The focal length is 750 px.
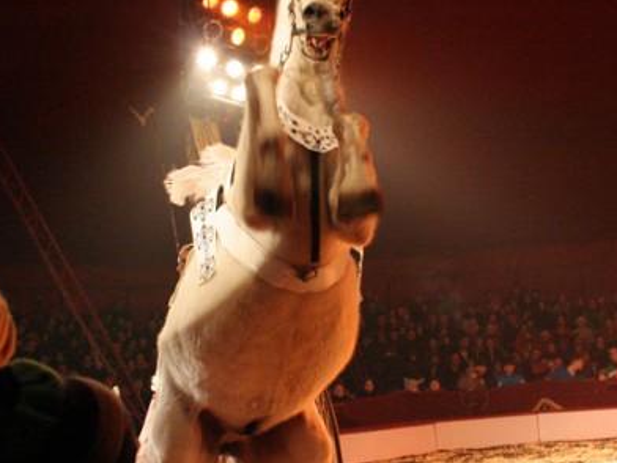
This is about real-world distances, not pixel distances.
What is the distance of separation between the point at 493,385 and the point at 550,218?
13.8 ft

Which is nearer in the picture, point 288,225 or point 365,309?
point 288,225

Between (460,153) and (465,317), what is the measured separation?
3.07 metres

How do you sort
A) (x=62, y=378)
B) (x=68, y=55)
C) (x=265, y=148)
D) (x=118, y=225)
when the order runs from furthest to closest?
(x=118, y=225) > (x=68, y=55) > (x=265, y=148) > (x=62, y=378)

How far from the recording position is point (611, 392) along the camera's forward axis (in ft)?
34.4

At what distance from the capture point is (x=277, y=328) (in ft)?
7.37

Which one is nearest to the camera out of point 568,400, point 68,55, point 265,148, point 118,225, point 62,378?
point 62,378

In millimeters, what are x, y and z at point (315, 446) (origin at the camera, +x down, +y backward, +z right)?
(784, -2778, 26)

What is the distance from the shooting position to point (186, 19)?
15.7 feet

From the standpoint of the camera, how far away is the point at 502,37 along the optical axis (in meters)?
10.1

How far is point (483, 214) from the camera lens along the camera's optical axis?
1476 centimetres

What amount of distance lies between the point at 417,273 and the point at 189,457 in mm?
12430

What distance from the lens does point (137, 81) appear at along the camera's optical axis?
950 cm

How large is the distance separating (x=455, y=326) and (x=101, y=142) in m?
6.67

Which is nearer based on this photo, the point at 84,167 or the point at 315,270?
the point at 315,270

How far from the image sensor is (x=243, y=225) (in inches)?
89.8

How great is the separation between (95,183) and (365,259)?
525cm

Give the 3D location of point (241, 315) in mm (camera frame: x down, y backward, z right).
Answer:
(252, -2266, -201)

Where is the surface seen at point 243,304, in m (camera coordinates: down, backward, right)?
(0.22, -2.26, -0.20)

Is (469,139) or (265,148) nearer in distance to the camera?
(265,148)

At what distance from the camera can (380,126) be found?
12.3m

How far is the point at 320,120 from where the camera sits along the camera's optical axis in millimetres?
2157

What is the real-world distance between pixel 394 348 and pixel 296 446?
9089 millimetres
